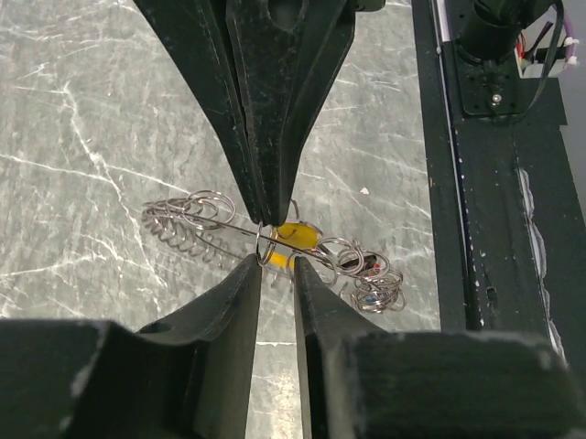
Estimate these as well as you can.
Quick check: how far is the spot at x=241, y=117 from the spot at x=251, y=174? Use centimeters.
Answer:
2.1 cm
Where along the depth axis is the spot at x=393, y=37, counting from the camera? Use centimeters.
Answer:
48.2 cm
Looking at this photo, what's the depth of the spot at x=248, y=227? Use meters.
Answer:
0.424 m
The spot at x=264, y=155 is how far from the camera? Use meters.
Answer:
0.108 m
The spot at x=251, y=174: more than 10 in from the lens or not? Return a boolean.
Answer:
False
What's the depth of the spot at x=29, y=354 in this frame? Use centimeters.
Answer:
3.6 cm
